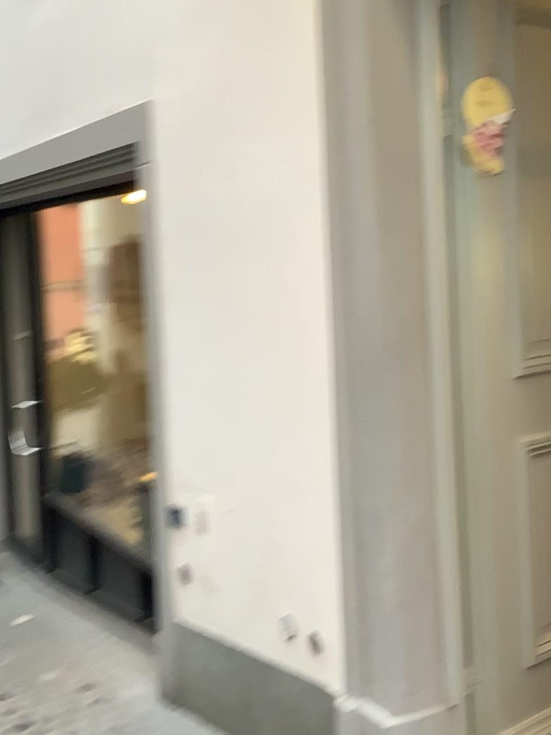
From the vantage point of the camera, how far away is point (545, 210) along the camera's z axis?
281cm

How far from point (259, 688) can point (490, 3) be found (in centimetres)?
225

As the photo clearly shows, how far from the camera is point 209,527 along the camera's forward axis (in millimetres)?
3520

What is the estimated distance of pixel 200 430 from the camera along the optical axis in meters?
3.51

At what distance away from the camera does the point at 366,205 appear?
2.51 meters

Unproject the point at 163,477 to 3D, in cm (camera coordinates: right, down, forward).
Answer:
(-43, 42, 385)

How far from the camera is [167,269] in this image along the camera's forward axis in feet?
11.7

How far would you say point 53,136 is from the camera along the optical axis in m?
4.53

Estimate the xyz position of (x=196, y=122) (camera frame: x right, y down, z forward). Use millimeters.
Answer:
(-270, -827, 3265)

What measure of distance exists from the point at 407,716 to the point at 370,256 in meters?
1.23

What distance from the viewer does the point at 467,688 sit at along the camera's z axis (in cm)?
279

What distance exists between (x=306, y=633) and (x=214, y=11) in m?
1.95

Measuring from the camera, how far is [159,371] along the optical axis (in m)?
3.75

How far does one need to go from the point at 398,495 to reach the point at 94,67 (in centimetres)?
244

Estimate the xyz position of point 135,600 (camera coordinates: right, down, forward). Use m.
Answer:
(-0.69, 1.16, 5.03)

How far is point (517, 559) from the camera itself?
111 inches

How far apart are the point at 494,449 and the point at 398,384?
0.37 m
